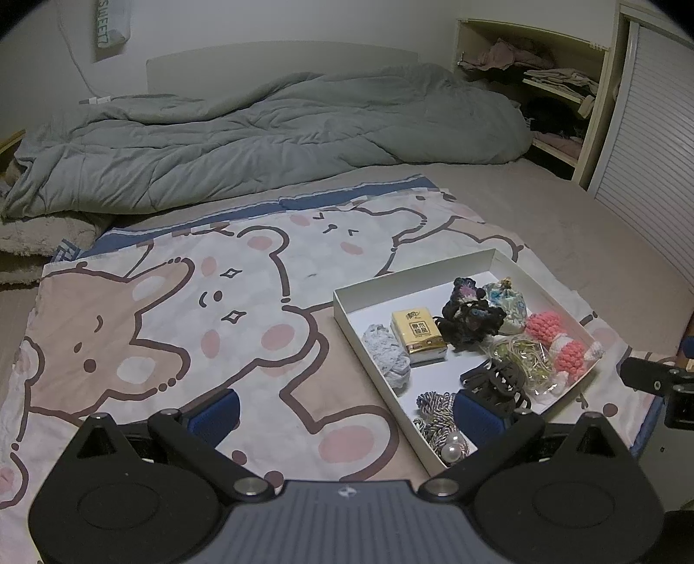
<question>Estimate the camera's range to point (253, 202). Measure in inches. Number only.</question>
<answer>27.9</answer>
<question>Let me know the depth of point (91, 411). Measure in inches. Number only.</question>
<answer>12.4</answer>
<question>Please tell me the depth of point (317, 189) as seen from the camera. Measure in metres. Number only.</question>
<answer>0.768</answer>
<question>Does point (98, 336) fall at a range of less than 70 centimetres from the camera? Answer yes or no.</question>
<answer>yes</answer>
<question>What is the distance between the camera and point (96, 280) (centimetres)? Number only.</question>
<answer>47.1</answer>
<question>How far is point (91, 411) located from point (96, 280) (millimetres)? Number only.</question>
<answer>281</answer>
